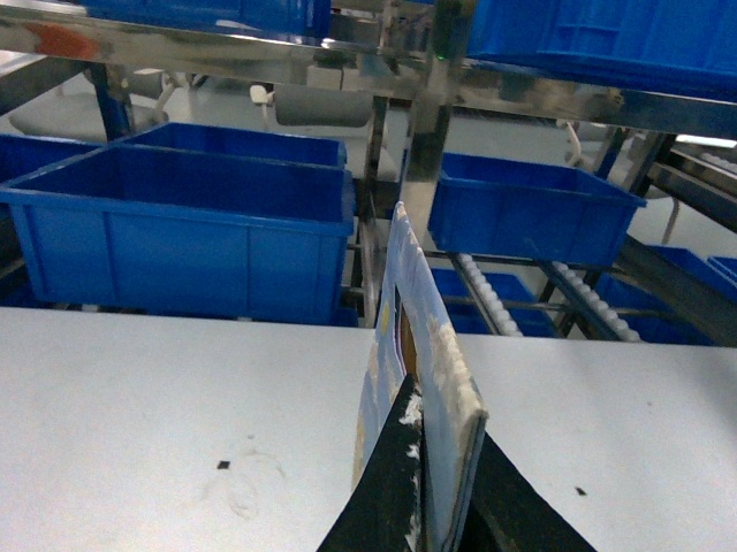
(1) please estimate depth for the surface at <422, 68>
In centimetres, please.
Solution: The surface at <422, 68> sits about 44.0 centimetres away.
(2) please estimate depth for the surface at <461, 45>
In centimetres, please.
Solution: The surface at <461, 45> sits about 42.7 centimetres away.
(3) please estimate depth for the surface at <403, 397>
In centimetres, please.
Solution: The surface at <403, 397> sits about 8.5 centimetres away.
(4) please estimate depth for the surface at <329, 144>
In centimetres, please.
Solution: The surface at <329, 144> sits about 117.0 centimetres away.
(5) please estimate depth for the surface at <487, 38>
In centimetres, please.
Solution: The surface at <487, 38> sits about 60.5 centimetres away.
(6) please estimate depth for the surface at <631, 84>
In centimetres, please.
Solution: The surface at <631, 84> sits about 49.8 centimetres away.
